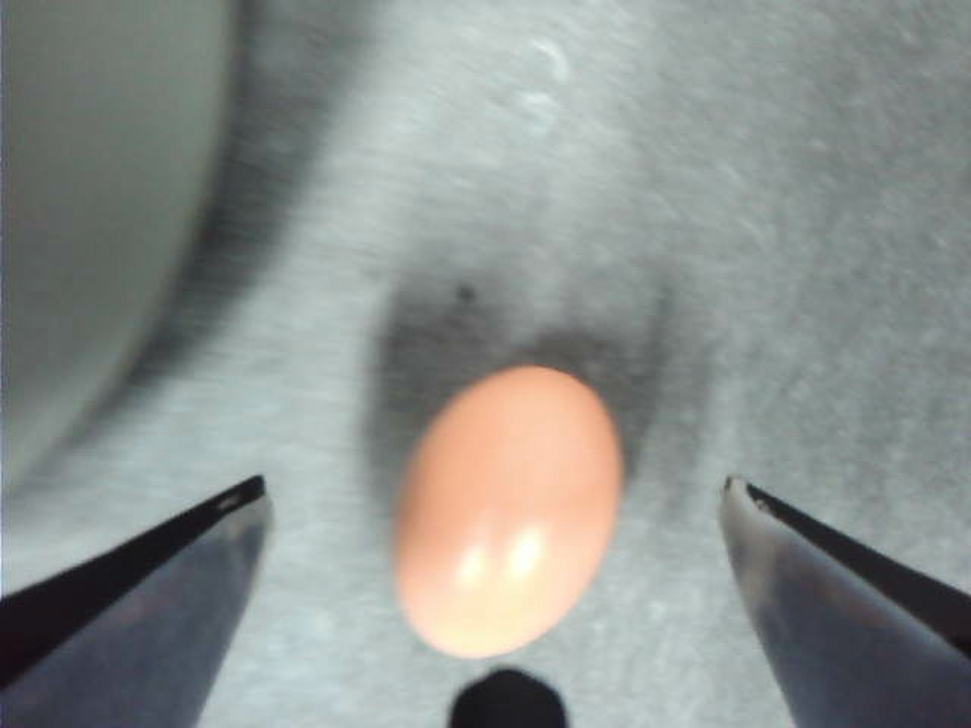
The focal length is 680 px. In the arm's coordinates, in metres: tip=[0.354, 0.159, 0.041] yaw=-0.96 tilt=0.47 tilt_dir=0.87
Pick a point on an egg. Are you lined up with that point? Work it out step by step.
Egg: pixel (513, 478)
Spot straight below the gripper: (496, 493)
Gap right in the picture ≈ 0.004 m
Gap up in the picture ≈ 0.004 m
Picture right, in the arm's axes = (cos(yaw), sin(yaw)) = (cos(-0.96), sin(-0.96)) = (0.574, -0.819)
Picture up, in the arm's axes = (-sin(yaw), cos(yaw)) = (0.819, 0.574)
Move = gap right * picture right + gap up * picture up = 0.004 * (0.574, -0.819) + 0.004 * (0.819, 0.574) = (0.006, -0.001) m
Target = tip + move = (0.354, 0.159) + (0.006, -0.001) = (0.360, 0.158) m
Length of the move = sqrt(0.006^2 + (-0.001)^2) = 0.006 m
Lined up (within 0.02 m)? 0.006 < 0.02, so yes
